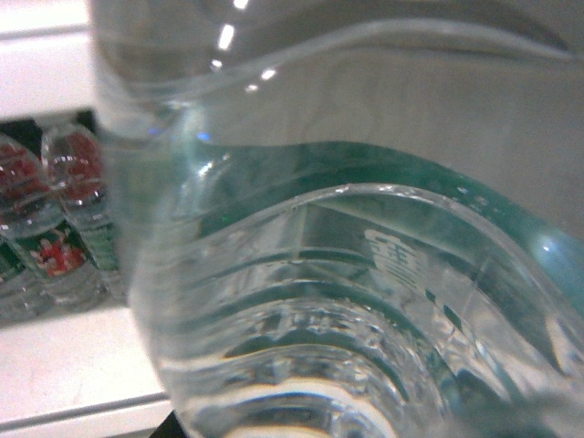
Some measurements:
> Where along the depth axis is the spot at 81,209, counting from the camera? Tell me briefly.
The camera is 31.4 centimetres from the spot at 81,209.
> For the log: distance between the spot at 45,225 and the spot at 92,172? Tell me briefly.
Best guess: 7.1 centimetres.
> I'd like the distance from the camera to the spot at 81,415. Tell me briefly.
It's 32.4 centimetres away.
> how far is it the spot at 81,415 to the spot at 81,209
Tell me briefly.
Somewhere around 18.4 centimetres.
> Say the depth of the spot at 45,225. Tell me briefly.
The camera is 32.4 centimetres from the spot at 45,225.
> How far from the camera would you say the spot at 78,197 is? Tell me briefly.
I'd say 31.0 centimetres.
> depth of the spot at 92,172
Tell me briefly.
Roughly 30.8 centimetres from the viewpoint.
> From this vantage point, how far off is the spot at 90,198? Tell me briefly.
I'd estimate 31.2 centimetres.
